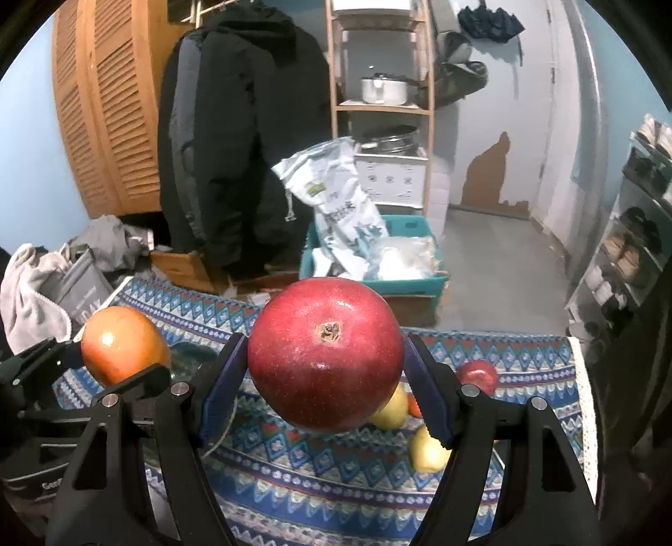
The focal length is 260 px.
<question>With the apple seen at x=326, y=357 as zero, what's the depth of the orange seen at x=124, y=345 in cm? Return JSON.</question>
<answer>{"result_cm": 2.3}</answer>
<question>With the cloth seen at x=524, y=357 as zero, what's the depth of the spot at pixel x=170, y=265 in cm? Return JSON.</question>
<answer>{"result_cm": 63.3}</answer>
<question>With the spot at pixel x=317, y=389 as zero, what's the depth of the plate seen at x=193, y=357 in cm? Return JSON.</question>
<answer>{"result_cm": 32.8}</answer>
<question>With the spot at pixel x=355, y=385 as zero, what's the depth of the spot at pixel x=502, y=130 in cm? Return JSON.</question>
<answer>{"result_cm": 102.5}</answer>
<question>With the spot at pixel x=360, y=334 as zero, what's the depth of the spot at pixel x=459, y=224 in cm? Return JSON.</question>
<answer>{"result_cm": 130.8}</answer>
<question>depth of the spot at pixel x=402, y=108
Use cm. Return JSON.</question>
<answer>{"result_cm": 60.7}</answer>
